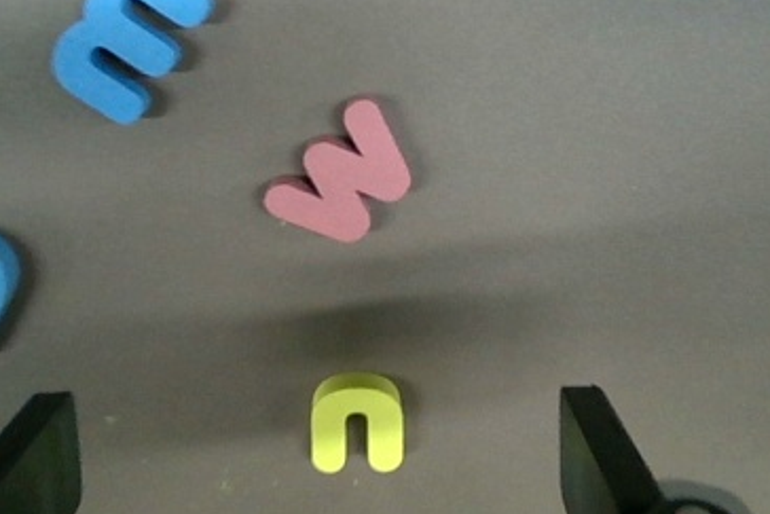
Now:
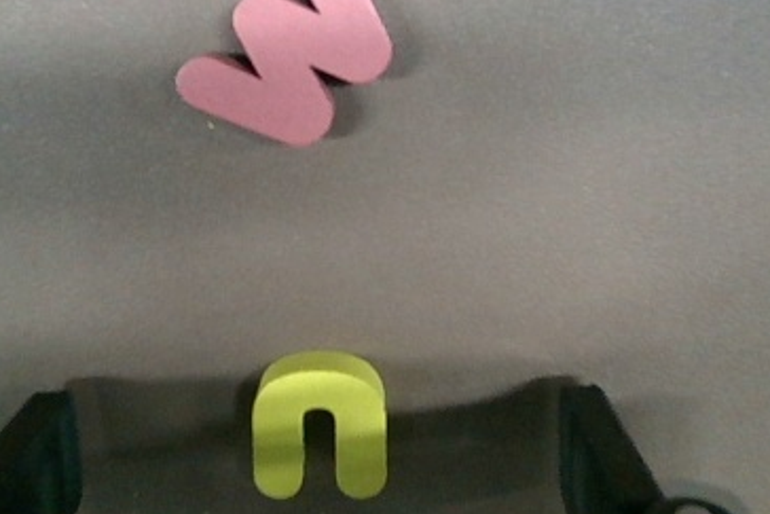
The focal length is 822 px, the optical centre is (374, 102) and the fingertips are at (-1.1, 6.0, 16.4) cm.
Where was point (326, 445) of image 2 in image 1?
[362, 437]
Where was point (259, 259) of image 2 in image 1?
[317, 311]
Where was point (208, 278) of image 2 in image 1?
[280, 324]
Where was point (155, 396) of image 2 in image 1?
[240, 403]
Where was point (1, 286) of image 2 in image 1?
[132, 332]
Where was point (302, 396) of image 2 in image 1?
[344, 405]
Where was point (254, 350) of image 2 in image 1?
[312, 372]
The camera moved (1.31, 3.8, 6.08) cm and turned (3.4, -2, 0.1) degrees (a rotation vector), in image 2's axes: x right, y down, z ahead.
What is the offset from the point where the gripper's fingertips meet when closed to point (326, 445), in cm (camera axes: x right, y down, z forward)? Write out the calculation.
Match in image 1: (362, 437)
Lens distortion: small
Corrected for the turn = (362, 437) rotated by (-3.4, 2, -0.1) degrees = (391, 495)
Disparity in x = 391 - 326 = 65 px
Pixels from centre = 391 - 374 = 17 px
Depth = (focal length · move right - pixels from centre · move ahead) / disparity = (822 · 1.31 - 17 · 6.08) / 65 = (1076.82 - 103.36) / 65 = 973.46 / 65 = 15.0 cm
Right of the camera = (x - centre x) · depth / focal length = (326 - 374) · 15.0 / 822 = -0.9 cm
Down from the camera = (y - centre y) · depth / focal length = (445 - 102) · 15.0 / 822 = 6.3 cm
Offset = (right, down, depth) - fingertips = (-0.9, 6.3, 15.0) - (-1.1, 6.0, 16.4) = (0.2, 0.3, -1.4) cm
Between the fingers? yes
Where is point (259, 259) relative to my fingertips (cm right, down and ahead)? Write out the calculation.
Match in image 1: (317, 311)
Lens distortion: small
Corrected for the turn = (317, 311) rotated by (-3.4, 2, -0.1) degrees = (345, 363)
Disparity in y = 363 - 259 = 104 px
Pixels from centre = 363 - 102 = 261 px
Depth = (focal length · move down - pixels from centre · move ahead) / disparity = (822 · 3.8 - 261 · 6.08) / 104 = (3123.6 - 1586.88) / 104 = 1536.72 / 104 = 14.8 cm
Right of the camera = (x - centre x) · depth / focal length = (259 - 374) · 14.8 / 822 = -2.1 cm
Down from the camera = (y - centre y) · depth / focal length = (259 - 102) · 14.8 / 822 = 2.8 cm
Offset = (right, down, depth) - fingertips = (-2.1, 2.8, 14.8) - (-1.1, 6.0, 16.4) = (-1.0, -3.2, -1.6) cm
Between the fingers? no
